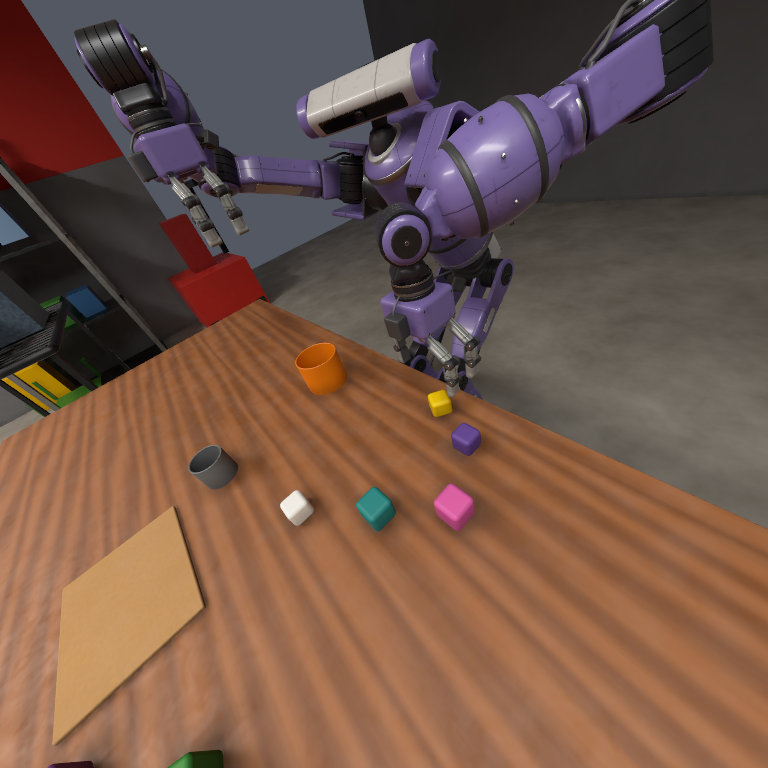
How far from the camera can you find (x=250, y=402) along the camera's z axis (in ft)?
2.667

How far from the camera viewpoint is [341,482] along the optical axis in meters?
0.554

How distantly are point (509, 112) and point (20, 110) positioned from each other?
4111 mm

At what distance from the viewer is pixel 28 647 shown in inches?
18.83

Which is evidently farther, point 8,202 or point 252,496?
point 8,202

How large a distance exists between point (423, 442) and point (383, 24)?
5581 millimetres

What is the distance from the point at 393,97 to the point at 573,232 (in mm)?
2992

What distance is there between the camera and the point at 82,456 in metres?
0.830

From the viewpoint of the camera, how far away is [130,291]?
3.215m

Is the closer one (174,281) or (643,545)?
(643,545)

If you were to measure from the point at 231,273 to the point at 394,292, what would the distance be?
329.8cm

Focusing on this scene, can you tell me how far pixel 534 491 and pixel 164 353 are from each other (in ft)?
4.504

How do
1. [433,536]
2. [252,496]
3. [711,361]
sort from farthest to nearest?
[711,361], [252,496], [433,536]

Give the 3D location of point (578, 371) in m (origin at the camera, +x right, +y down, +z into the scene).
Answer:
(1.035, -0.066, 1.610)

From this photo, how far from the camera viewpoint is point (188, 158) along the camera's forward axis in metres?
0.493

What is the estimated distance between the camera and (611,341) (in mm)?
1708

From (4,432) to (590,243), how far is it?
560.5cm

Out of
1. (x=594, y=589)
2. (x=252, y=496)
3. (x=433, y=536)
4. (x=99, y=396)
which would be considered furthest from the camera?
(x=99, y=396)

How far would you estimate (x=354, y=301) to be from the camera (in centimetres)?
298.0

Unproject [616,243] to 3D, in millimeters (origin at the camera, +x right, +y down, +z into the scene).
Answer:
(1918, -1159, 2497)

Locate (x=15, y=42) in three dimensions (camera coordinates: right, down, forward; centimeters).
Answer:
(-277.4, -257.0, 227.8)

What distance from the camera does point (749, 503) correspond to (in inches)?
39.76

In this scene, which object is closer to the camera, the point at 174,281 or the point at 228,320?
the point at 228,320
